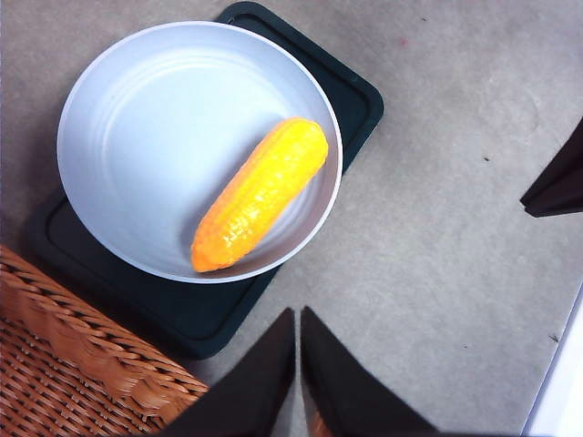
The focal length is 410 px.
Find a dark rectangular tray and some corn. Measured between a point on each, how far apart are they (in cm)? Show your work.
Dark rectangular tray: at (189, 319), depth ≈ 29.7 cm
Corn: at (290, 155), depth ≈ 29.8 cm
Offset in the image plane ≈ 13.8 cm
Depth offset = 29.8 − 29.7 = 0.1 cm
Total distance = √(offset in the image plane² + depth offset²) = √(13.8² + 0.1²) = 13.8 cm
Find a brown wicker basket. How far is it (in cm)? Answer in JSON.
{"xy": [79, 375], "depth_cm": 26.7}
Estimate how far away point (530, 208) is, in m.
0.180
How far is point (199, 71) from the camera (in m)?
0.345
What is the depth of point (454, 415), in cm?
31.7
